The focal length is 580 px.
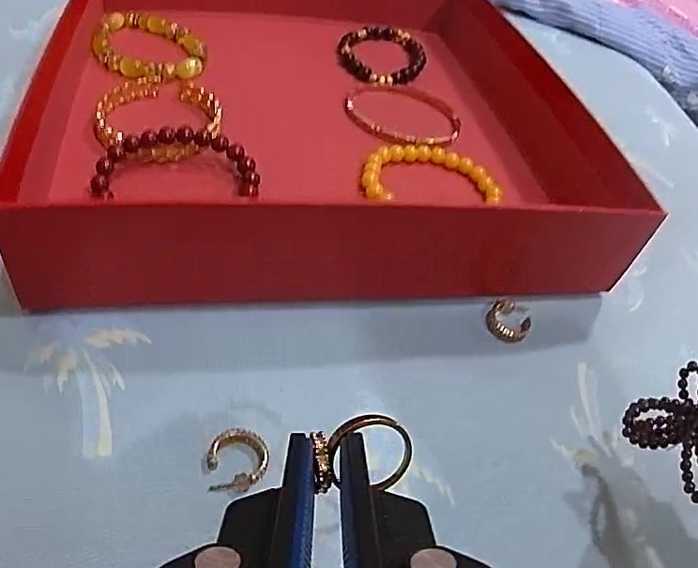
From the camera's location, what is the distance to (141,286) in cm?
17.7

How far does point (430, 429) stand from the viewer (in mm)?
184

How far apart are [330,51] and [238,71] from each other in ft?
0.215

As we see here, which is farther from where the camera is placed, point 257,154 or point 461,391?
point 257,154

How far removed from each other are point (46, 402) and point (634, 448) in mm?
208

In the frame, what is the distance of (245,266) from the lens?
18.0 cm

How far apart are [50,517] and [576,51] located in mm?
493

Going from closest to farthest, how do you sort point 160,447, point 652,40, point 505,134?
point 160,447 < point 505,134 < point 652,40

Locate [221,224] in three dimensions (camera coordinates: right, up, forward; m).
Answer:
(-0.037, 0.017, 0.164)

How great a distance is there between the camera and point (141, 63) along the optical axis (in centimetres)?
27.1

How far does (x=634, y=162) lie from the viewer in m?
0.333

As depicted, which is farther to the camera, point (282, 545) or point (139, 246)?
point (139, 246)

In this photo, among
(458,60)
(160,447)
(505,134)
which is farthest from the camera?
(458,60)

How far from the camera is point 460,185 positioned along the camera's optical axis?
26.8 cm

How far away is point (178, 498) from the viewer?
151mm

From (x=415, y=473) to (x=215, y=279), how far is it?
0.088m

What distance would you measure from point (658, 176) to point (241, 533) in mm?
344

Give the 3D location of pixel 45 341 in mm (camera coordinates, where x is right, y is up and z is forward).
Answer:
(-100, -19, 172)

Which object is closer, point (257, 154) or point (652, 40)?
point (257, 154)

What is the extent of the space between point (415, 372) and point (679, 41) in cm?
52.0

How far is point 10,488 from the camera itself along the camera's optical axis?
0.138 meters

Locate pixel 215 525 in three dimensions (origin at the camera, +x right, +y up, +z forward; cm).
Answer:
(-3.7, -6.7, 14.8)

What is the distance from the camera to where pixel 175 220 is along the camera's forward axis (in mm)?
158
